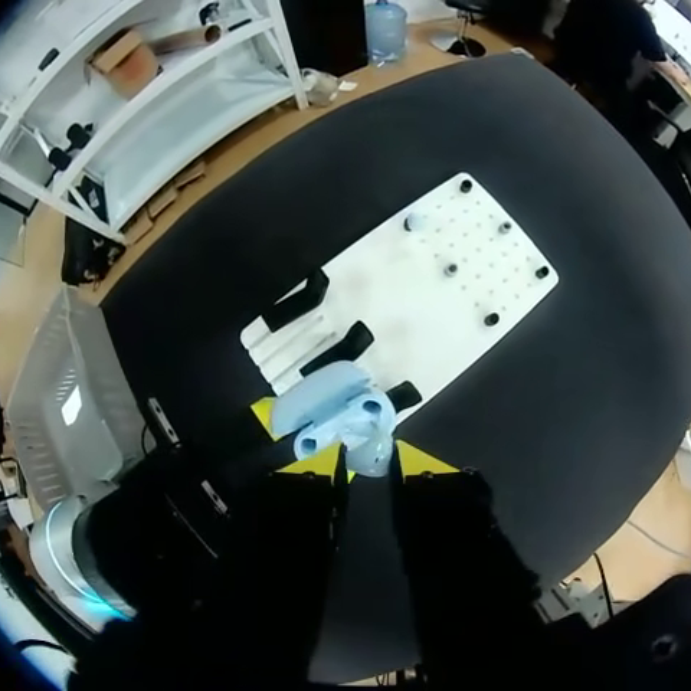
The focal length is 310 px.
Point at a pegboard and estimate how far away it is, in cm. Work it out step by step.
Pixel: (448, 274)
Edge pixels: (349, 246), (453, 379)
Apparent span = sqrt((453 - 349)^2 + (379 - 246)^2) = 169 px
Real span ≈ 15.9 cm
Depth = focal length * real span / apparent span = 310 * 15.9 / 169 = 29.2 cm
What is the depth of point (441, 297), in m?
0.279
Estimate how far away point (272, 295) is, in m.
0.285
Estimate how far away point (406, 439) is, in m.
0.267
